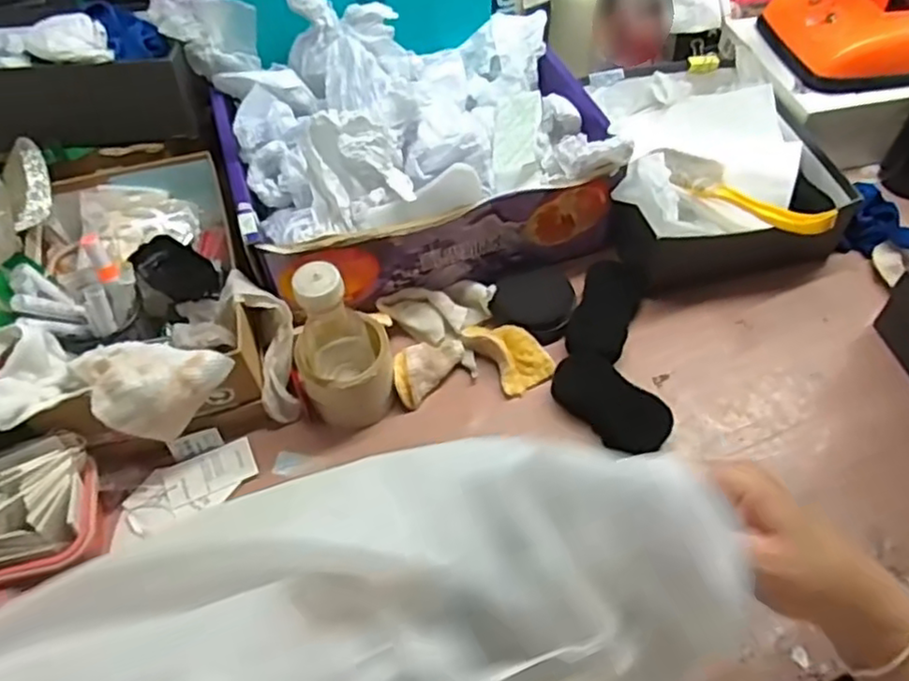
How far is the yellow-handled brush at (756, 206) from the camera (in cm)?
73.8
